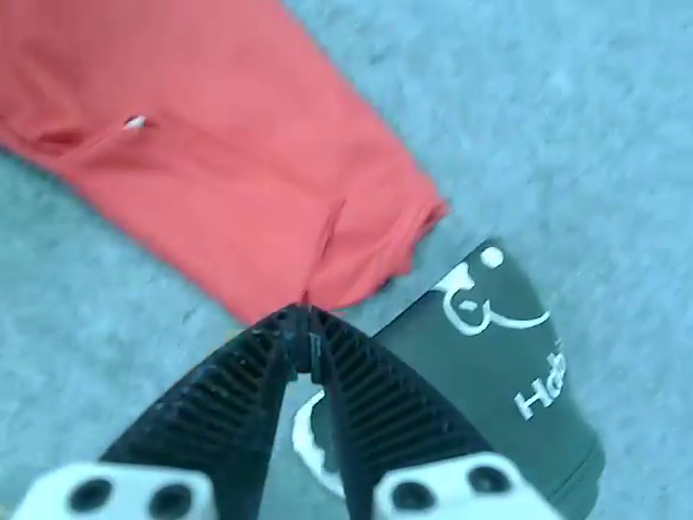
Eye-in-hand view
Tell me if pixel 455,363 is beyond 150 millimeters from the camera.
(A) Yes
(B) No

(A) Yes

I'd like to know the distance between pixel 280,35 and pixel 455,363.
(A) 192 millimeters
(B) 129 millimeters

(A) 192 millimeters

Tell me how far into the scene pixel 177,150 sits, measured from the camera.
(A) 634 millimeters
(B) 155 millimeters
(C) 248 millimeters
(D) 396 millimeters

(C) 248 millimeters

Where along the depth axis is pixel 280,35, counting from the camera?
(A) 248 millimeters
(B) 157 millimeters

(A) 248 millimeters

